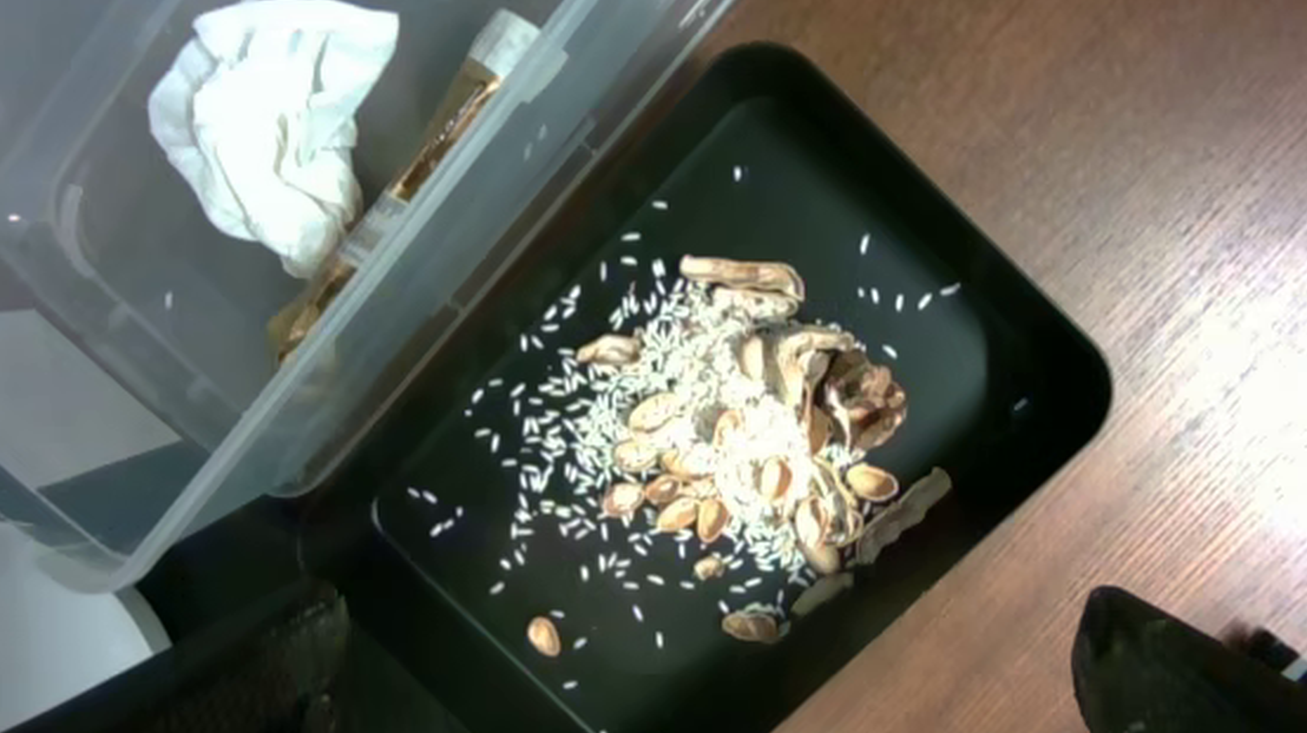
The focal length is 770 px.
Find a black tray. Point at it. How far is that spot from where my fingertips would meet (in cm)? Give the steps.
Where the fingertips would meet: pixel (703, 623), depth ≈ 9.5 cm
Black tray: pixel (777, 177), depth ≈ 30.3 cm
Ahead = object depth − fingertip depth = 30.3 − 9.5 = 20.8 cm
Right of the fingertips ≈ 2.9 cm
Down from the fingertips ≈ -10.0 cm
Total distance = √(ahead² + right² + down²) = √(20.8² + 2.9² + (-10.0)²) = 23.3 cm
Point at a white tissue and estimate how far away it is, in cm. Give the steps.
Pixel: (270, 81)
Edge pixels: (148, 101), (349, 146)
Size in the image = √((349 − 148)² + (146 − 101)²) = 206 px
Actual size ≈ 7.9 cm
Distance from the camera = focal length × actual size / size in the image = 770 × 7.9 / 206 = 29.5 cm
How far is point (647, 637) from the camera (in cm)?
32.8
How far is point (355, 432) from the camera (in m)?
0.32
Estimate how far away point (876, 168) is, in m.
0.29
